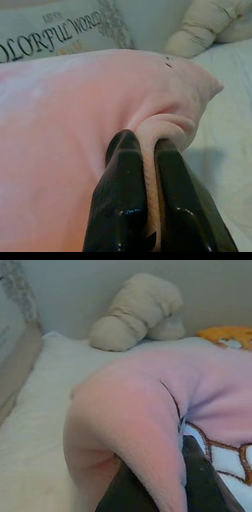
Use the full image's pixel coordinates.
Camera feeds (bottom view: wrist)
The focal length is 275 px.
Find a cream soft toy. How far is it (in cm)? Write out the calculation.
Pixel: (137, 317)
Endpoints: (127, 280), (140, 341)
Size in pixels = √((140 − 127)² + (341 − 280)²) = 62 px
True size ≈ 24.1 cm
Distance from the camera = focal length × true size ÷ size in pixels = 275 × 24.1 ÷ 62 = 106.9 cm
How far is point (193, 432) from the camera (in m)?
0.106
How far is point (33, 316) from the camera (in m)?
1.119
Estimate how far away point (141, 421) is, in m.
0.071
